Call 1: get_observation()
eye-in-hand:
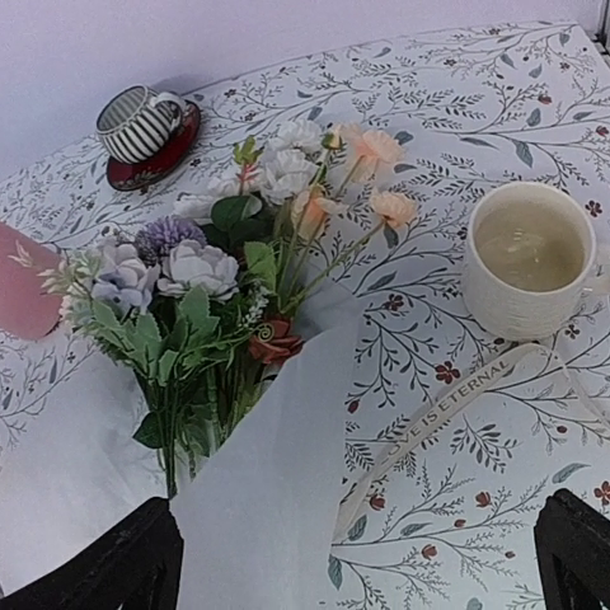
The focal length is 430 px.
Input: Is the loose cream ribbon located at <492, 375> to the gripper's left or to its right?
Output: right
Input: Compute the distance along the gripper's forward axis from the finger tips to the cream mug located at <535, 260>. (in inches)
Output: 10.1
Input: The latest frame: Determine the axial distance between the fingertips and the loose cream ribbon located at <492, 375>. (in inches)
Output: 7.9
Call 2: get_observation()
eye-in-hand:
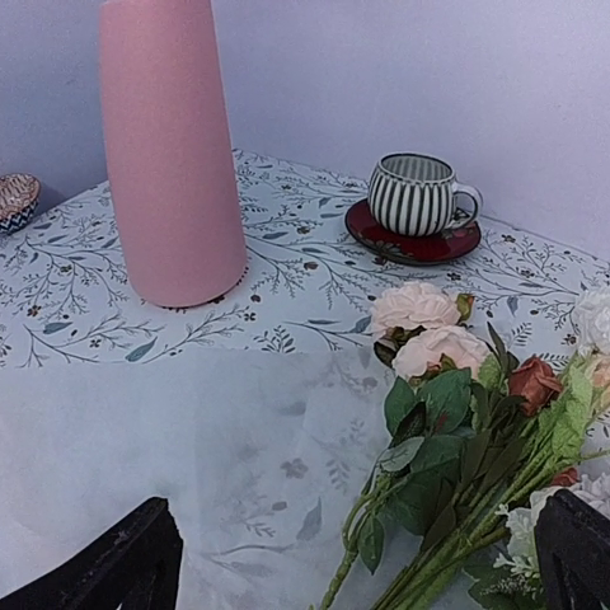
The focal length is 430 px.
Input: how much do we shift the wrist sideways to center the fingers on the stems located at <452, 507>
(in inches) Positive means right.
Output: 2.3
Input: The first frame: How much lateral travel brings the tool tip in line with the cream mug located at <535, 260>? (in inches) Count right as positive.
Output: 6.0
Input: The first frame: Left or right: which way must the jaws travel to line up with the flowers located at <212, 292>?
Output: left
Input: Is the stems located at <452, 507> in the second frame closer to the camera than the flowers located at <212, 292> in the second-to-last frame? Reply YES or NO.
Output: YES
